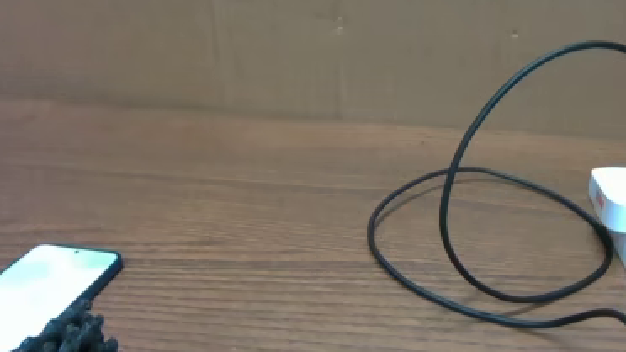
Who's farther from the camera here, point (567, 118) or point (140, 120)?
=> point (140, 120)
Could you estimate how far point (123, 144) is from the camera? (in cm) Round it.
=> 63
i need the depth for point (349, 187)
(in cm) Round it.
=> 51
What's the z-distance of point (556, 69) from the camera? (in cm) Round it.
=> 55
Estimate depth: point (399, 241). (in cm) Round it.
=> 43
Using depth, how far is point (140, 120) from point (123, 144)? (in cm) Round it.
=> 7
